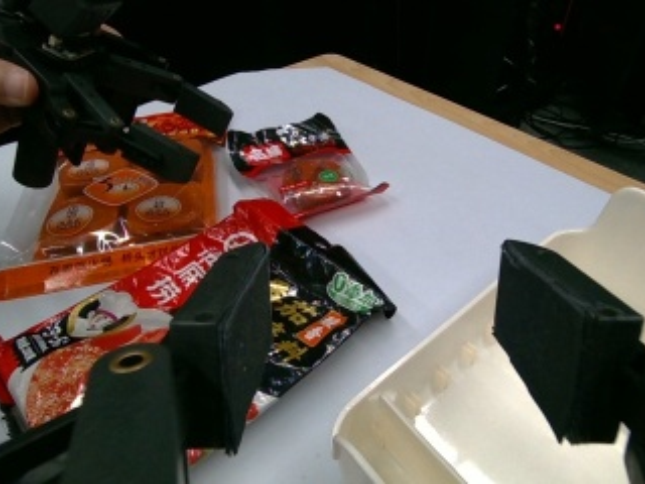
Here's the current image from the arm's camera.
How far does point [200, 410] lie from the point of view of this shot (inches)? 2.9
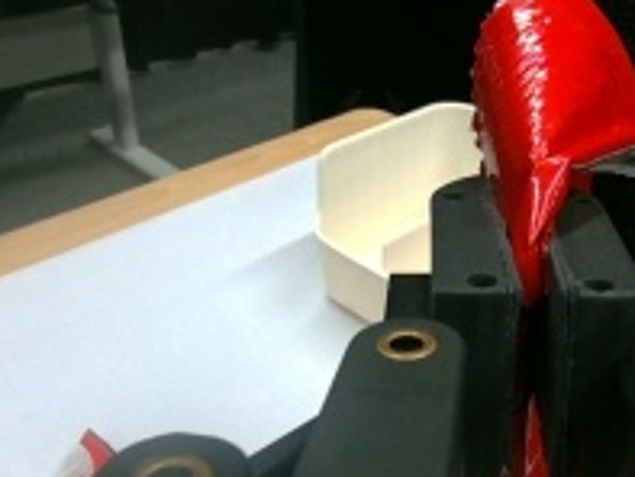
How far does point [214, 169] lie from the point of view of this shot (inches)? 24.0
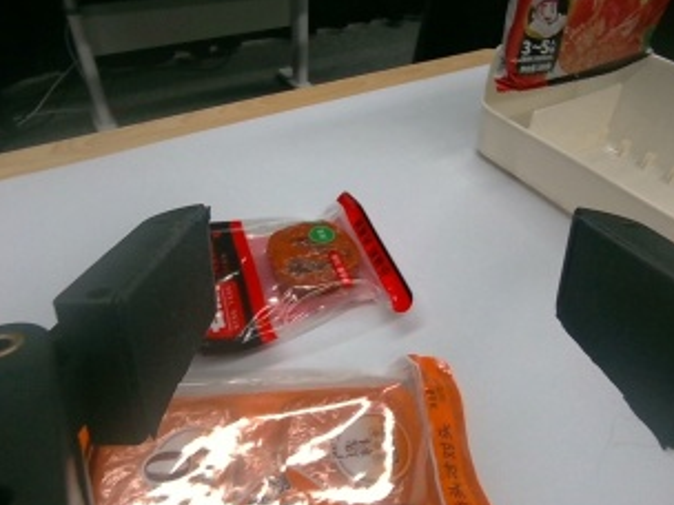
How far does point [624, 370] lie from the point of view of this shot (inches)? 3.3
